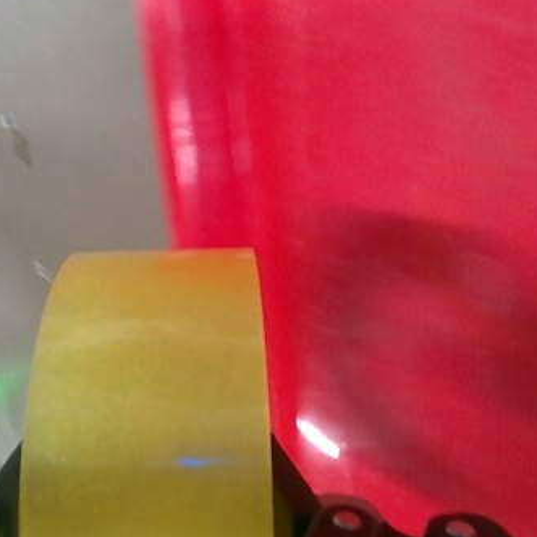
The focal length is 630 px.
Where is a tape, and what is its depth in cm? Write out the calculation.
Position in the image: (149, 471)
Endpoints: (26, 433), (269, 433)
Apparent size = 269 − 26 = 243 px
Physical size ≈ 4.9 cm
Depth = focal length × physical size / apparent size = 630 × 4.9 / 243 = 12.7 cm
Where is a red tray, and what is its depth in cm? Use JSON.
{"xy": [429, 50], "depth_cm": 18.6}
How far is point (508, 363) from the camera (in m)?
0.198
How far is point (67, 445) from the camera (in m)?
0.124
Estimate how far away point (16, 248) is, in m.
0.576
